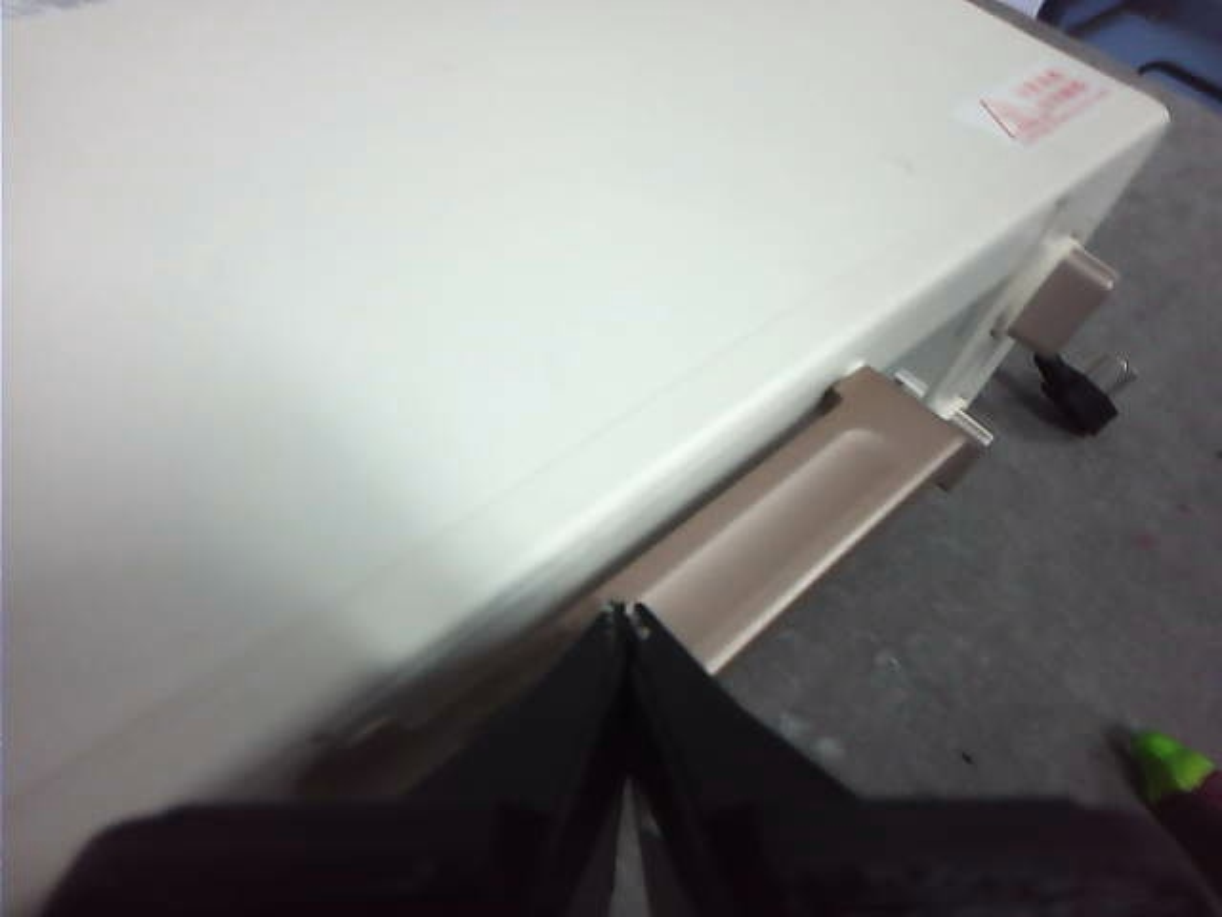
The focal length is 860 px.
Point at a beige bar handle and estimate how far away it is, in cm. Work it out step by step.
Location: (802, 518)
Endpoints: (743, 480), (823, 574)
Size in the image = sqrt((823 - 743)^2 + (574 - 480)^2) = 123 px
True size ≈ 2.3 cm
Distance = focal length * true size / size in the image = 860 * 2.3 / 123 = 16.1 cm
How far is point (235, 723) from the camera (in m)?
0.112
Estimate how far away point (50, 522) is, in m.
0.126
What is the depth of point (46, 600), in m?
0.119
